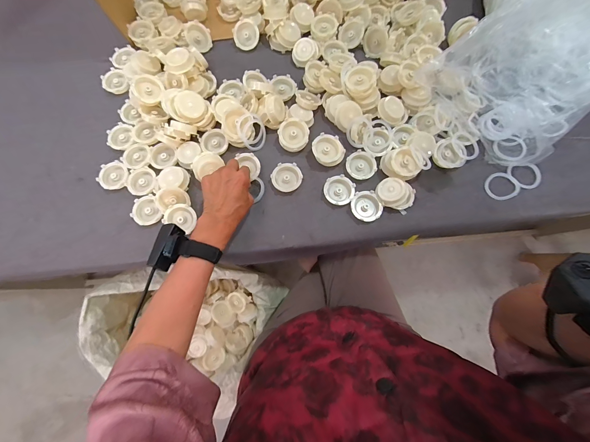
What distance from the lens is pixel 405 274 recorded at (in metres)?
1.142

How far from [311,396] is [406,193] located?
37.2cm

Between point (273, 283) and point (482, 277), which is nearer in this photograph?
point (273, 283)

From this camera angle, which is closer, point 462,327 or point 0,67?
point 0,67

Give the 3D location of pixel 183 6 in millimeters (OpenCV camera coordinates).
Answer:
(-253, -485, 563)

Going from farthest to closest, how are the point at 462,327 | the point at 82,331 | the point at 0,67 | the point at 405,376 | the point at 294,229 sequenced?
1. the point at 462,327
2. the point at 0,67
3. the point at 82,331
4. the point at 294,229
5. the point at 405,376

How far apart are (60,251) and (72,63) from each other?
44.3 cm

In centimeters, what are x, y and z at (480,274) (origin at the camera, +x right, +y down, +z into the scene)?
(82.9, 24.0, 111.3)

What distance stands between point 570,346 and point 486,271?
1055 mm

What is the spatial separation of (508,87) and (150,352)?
0.797m

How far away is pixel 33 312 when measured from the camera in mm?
1162

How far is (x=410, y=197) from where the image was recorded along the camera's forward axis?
47.2 cm

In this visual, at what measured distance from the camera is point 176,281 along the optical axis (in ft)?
1.137

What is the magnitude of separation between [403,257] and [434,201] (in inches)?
31.15

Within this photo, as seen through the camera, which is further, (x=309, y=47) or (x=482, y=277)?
(x=482, y=277)

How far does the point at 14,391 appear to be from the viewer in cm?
106.8

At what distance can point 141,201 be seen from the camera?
19.18 inches

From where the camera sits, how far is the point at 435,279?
1.208m

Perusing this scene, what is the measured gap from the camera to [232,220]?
1.313 feet

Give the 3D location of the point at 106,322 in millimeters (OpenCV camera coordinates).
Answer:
(-438, 236, 577)

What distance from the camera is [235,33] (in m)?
0.565

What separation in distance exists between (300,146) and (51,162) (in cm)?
52.4

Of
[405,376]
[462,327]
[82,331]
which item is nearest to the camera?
[405,376]
